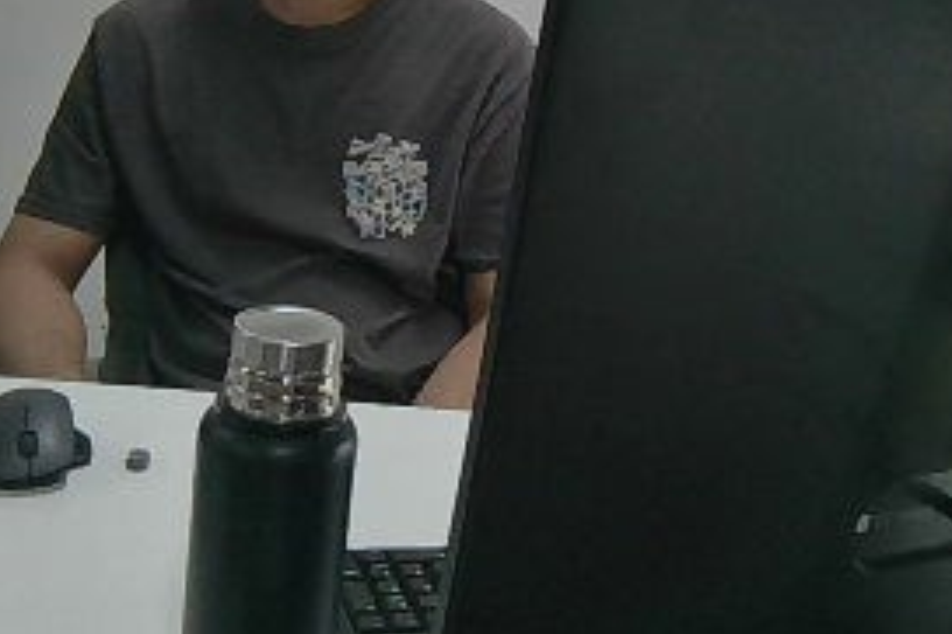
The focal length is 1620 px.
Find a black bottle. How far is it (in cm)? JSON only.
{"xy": [271, 485], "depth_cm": 69.4}
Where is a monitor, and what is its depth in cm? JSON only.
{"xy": [848, 131], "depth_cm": 56.1}
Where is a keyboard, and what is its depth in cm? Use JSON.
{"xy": [390, 586], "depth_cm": 91.7}
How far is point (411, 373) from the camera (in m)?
1.50
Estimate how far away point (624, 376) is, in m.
0.56
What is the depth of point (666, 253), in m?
0.54
